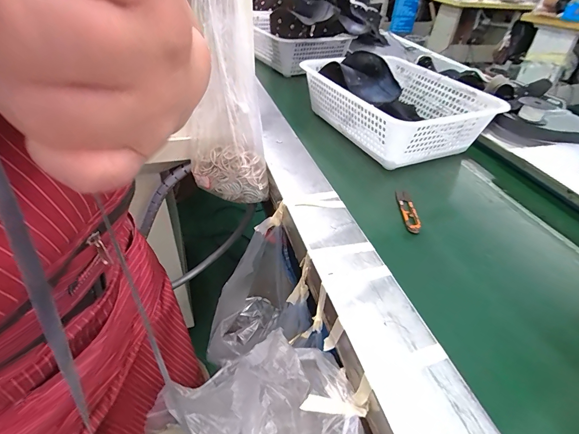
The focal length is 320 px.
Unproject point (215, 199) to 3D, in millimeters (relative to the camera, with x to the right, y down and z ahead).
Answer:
(-325, -77, 1415)

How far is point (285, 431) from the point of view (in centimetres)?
34.1

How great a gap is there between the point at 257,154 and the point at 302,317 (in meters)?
0.263

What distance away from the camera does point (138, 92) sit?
103 mm

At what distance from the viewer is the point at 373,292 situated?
1.206 ft

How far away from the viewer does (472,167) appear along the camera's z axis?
0.658 meters

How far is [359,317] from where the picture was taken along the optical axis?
339mm

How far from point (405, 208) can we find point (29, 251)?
0.520m

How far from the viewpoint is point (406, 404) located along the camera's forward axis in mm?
275

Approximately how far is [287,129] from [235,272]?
0.308 metres

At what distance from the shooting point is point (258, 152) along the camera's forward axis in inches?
20.51

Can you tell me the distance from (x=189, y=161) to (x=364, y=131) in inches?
13.41

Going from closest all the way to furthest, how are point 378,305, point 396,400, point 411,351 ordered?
point 396,400 < point 411,351 < point 378,305

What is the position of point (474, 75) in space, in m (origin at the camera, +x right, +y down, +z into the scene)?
(0.604, -0.462, 1.042)

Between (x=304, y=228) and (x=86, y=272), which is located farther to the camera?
(x=304, y=228)

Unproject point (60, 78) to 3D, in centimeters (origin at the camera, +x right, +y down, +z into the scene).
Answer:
(-6.0, -3.7, 8.5)

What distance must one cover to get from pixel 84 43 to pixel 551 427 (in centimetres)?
47.5

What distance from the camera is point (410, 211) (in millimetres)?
527

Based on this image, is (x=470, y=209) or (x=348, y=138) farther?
(x=348, y=138)

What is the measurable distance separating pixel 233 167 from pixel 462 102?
21.14 inches

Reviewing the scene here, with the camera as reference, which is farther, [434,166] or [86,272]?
[434,166]

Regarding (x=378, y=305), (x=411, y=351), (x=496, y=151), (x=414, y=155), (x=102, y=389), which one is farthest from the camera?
(x=496, y=151)

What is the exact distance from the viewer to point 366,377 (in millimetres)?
294
